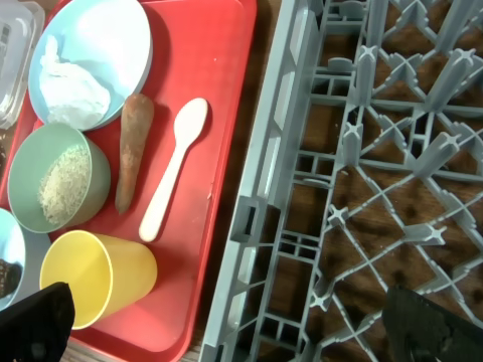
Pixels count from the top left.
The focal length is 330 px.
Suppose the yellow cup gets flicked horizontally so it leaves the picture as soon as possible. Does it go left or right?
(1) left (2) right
1
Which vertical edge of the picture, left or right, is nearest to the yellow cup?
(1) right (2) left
2
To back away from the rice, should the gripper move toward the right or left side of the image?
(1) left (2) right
2
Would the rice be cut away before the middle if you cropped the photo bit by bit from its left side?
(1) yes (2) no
1
